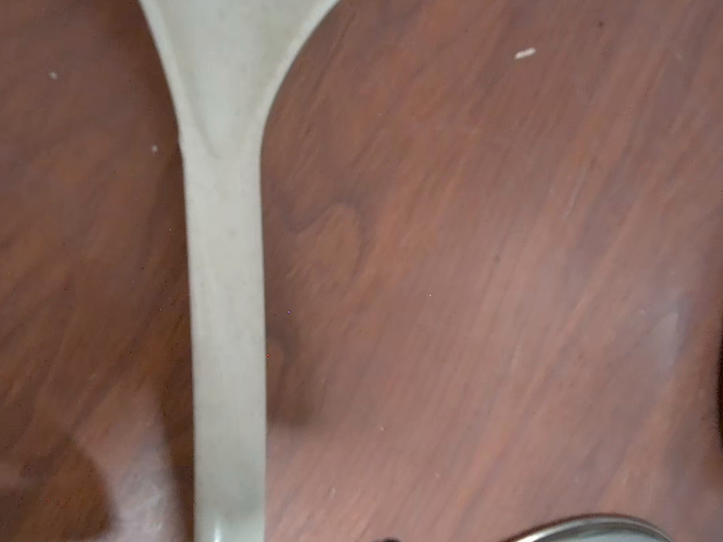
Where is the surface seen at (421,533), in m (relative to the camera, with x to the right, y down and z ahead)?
(0.017, 0.074, 0.143)

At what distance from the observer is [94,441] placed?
0.273ft

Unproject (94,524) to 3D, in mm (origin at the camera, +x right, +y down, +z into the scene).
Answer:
(-57, 51, 86)

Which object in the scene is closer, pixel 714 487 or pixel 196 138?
pixel 196 138

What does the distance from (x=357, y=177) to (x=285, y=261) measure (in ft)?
0.08

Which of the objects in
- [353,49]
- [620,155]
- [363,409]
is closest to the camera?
[353,49]

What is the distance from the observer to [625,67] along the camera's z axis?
148 millimetres

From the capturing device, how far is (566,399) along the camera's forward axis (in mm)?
167

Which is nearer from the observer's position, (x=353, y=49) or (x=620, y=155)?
(x=353, y=49)

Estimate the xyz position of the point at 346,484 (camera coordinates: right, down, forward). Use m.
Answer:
(-0.005, 0.053, 0.122)

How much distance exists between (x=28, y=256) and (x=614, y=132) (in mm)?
153

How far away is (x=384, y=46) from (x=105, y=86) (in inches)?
2.32

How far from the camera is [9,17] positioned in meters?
0.07

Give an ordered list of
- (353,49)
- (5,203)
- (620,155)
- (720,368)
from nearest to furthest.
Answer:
1. (5,203)
2. (353,49)
3. (620,155)
4. (720,368)

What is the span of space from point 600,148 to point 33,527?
0.552 feet

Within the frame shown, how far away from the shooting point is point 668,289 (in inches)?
7.20

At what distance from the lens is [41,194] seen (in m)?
0.07

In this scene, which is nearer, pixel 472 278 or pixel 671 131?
pixel 472 278

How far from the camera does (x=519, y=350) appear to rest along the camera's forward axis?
149 mm

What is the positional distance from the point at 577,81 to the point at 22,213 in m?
0.14

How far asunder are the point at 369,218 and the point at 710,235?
0.445ft

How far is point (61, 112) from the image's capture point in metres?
0.07

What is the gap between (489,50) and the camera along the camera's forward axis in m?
0.12
